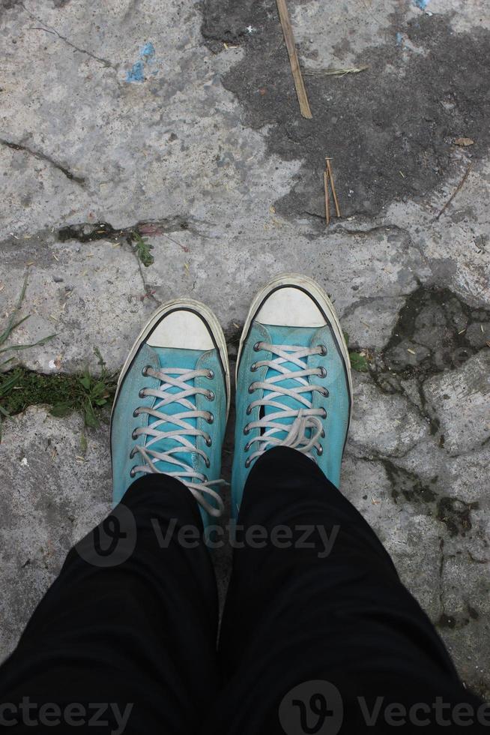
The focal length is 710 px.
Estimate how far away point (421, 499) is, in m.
0.633
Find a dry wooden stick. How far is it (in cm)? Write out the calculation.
Position in the image: (333, 186)
Edges: (327, 158), (339, 216)
Span in the image = √((339 − 327)² + (216 − 158)²) = 59 px
Physical span ≈ 5.4 cm
Depth = focal length × physical span ÷ span in the image = 710 × 5.4 ÷ 59 = 65.0 cm
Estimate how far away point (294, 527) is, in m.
0.491
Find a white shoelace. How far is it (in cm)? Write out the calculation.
Position in the image: (178, 433)
Edges: (165, 370), (210, 514)
Span in the image = √((210 − 165)² + (514 − 370)²) = 151 px
Physical span ≈ 13.3 cm
Depth = focal length × physical span ÷ span in the image = 710 × 13.3 ÷ 151 = 62.5 cm
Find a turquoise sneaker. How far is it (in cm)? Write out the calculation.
Position in the image: (292, 380)
Edges: (236, 515), (299, 277)
Span in the image = √((299 − 236)² + (515 − 277)²) = 246 px
Physical span ≈ 22.3 cm
Depth = focal length × physical span ÷ span in the image = 710 × 22.3 ÷ 246 = 64.4 cm
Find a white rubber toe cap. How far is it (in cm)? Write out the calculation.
Position in the image: (290, 309)
Edges: (261, 306), (322, 314)
Span in the image = √((322 − 261)² + (314 − 306)²) = 62 px
Physical span ≈ 5.6 cm
Depth = focal length × physical span ÷ span in the image = 710 × 5.6 ÷ 62 = 64.1 cm
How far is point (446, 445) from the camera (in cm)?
63.8
